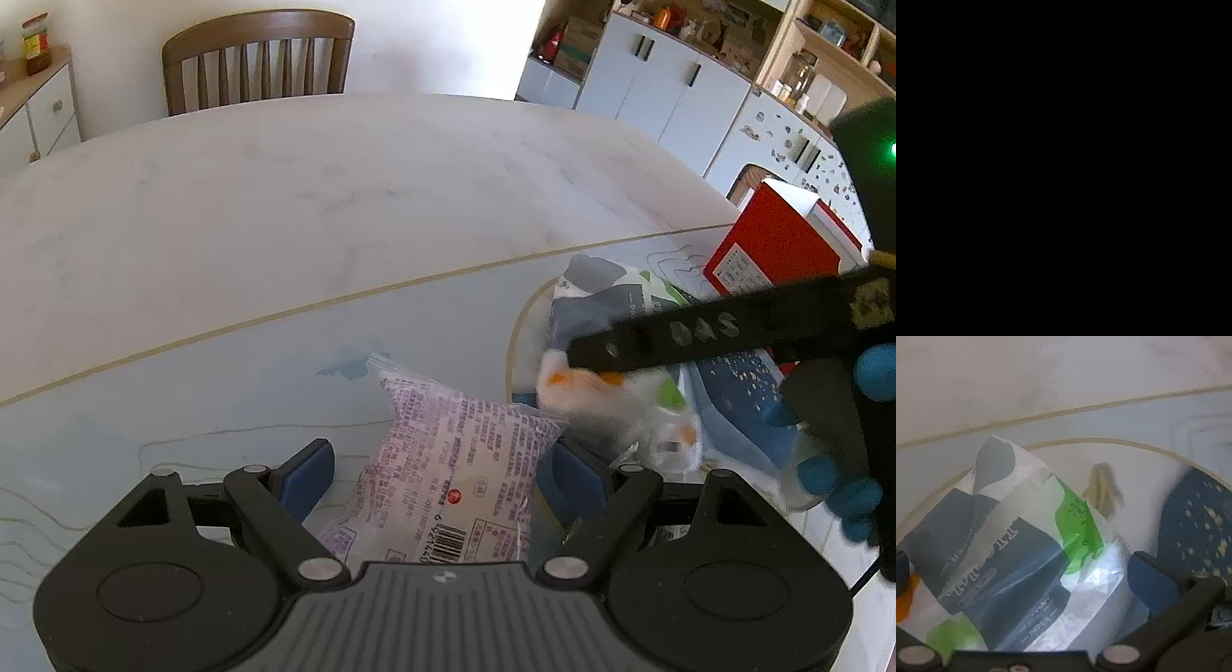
measured depth of the dark blue starry cloth at pixel x=1219, y=533: 173 mm
farther one between the spot at pixel x=1121, y=424 and the spot at pixel x=1196, y=354: the spot at pixel x=1196, y=354
the spot at pixel x=1070, y=363 depth: 221 mm
the spot at pixel x=1165, y=380 camera depth: 218 mm
spatial distance the dark blue starry cloth at pixel x=1219, y=533 to the spot at pixel x=1196, y=354: 140 mm
3D distance between the spot at pixel x=1070, y=363 and the spot at pixel x=1165, y=380: 66 mm
the spot at pixel x=1194, y=472 distance from lens: 188 mm
